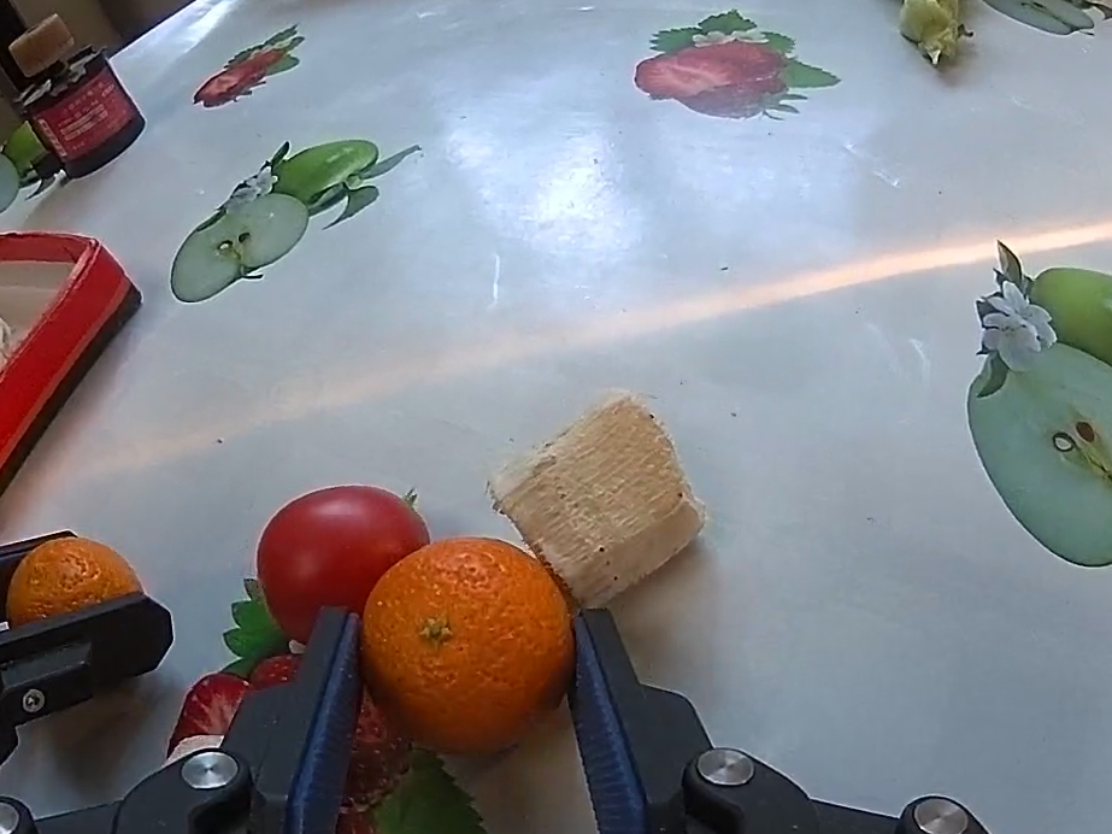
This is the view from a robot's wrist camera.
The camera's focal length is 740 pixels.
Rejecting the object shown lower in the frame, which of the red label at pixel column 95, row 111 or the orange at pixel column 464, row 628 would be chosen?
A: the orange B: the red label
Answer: B
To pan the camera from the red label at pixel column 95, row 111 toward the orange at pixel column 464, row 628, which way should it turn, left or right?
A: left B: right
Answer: B
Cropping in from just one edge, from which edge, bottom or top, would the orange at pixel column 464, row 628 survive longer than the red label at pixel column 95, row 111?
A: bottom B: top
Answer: B
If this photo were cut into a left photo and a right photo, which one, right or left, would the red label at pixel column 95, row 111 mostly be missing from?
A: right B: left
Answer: A
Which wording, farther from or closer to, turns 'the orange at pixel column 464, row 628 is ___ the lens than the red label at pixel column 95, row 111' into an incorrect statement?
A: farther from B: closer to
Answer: A
